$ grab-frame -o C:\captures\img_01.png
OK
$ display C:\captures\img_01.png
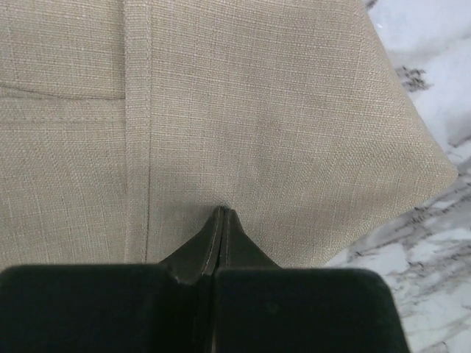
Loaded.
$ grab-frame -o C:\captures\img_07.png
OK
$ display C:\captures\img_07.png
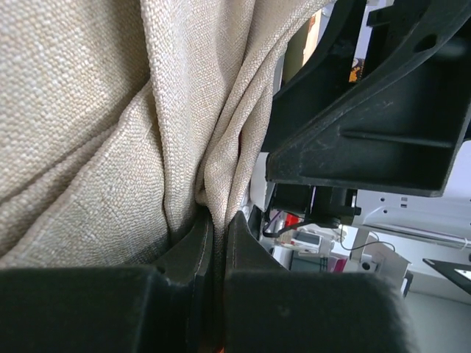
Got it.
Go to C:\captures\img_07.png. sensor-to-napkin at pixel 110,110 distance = 7 centimetres
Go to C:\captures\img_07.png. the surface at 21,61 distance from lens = 5 centimetres
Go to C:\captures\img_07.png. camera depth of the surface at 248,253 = 9 centimetres
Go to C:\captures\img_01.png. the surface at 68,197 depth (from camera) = 13 centimetres
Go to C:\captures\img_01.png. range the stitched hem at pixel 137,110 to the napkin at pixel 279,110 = 6 centimetres
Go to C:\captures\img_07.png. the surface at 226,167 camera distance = 12 centimetres
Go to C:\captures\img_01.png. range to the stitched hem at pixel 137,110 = 12 centimetres
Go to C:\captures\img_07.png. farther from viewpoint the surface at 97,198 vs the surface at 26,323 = the surface at 97,198
